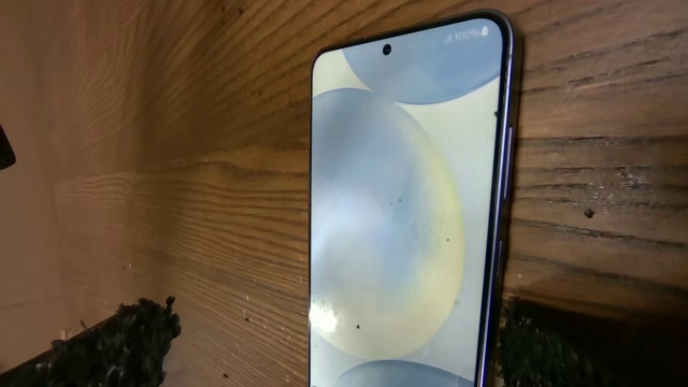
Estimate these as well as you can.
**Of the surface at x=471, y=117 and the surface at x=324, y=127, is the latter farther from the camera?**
yes

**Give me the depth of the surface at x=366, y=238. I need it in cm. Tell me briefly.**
The camera is 12.3 centimetres from the surface at x=366, y=238.

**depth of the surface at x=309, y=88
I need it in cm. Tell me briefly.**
It's 14.6 centimetres away.

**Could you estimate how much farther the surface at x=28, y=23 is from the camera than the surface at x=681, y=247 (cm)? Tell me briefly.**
58.4 centimetres.

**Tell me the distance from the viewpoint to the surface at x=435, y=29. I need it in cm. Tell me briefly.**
Depth: 9.8 centimetres.

